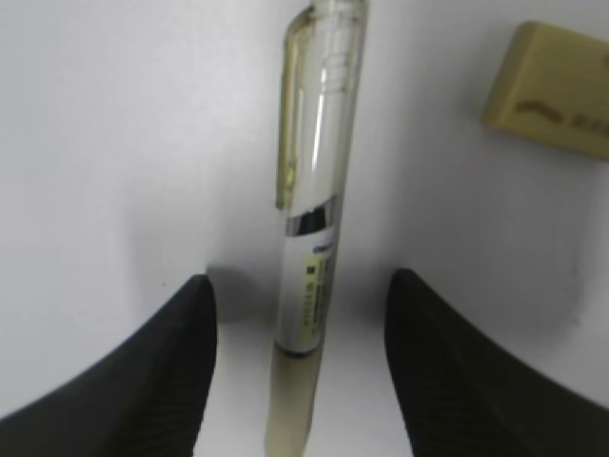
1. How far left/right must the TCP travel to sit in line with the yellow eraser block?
From here, 4.6 centimeters right.
